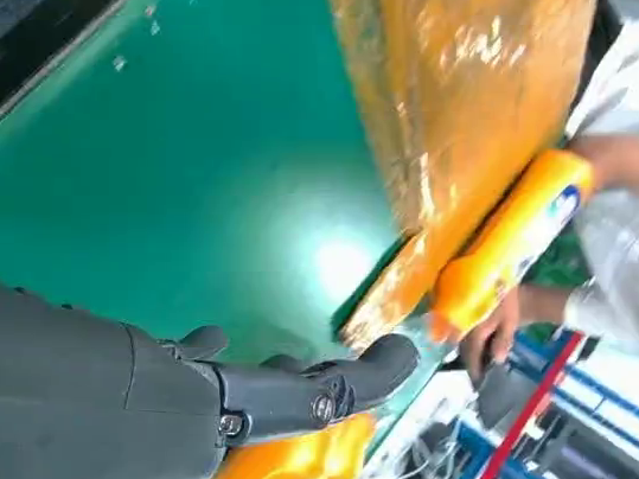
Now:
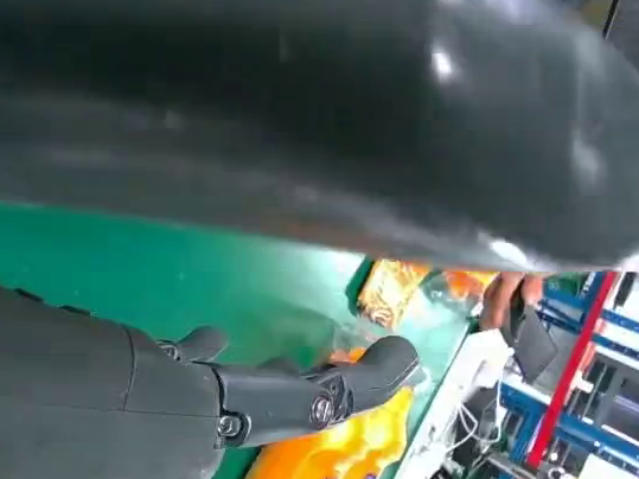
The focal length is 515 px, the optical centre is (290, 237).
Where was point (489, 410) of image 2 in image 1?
[442, 445]
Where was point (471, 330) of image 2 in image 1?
[440, 368]
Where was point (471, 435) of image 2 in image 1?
[420, 469]
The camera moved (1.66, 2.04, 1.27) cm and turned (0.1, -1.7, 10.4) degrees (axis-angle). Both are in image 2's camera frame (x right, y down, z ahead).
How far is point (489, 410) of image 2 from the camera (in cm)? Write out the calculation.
Same point in image 1: (442, 445)
Lens distortion: small
Corrected for the turn = (442, 445) rotated by (-0.1, 1.7, -10.4) degrees = (494, 416)
Disparity in y = 416 − 410 = 6 px, too small to triangulate
Estimated depth ≈ 111.0 cm
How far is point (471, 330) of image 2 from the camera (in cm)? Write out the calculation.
Same point in image 1: (440, 368)
Lens distortion: small
Corrected for the turn = (440, 368) rotated by (-0.1, 1.7, -10.4) degrees = (478, 339)
Disparity in y = 339 − 330 = 9 px, too small to triangulate
Estimated depth ≈ 90.0 cm
